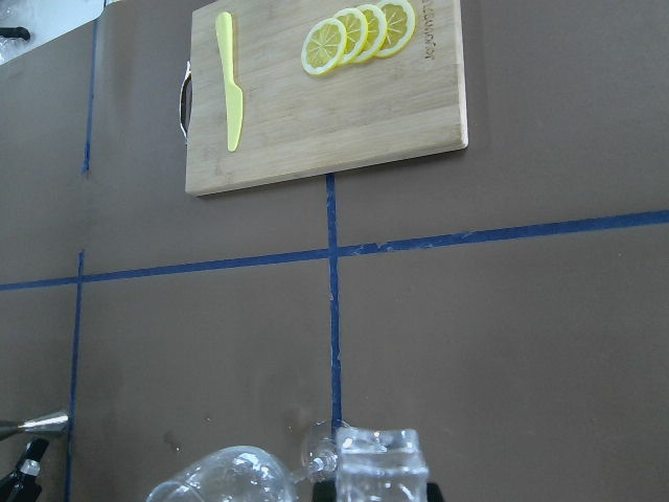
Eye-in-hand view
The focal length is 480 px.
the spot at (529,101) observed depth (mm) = 416
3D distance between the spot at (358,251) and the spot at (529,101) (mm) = 203
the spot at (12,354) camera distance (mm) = 727
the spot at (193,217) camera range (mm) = 586
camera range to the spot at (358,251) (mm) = 474
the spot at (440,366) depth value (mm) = 422
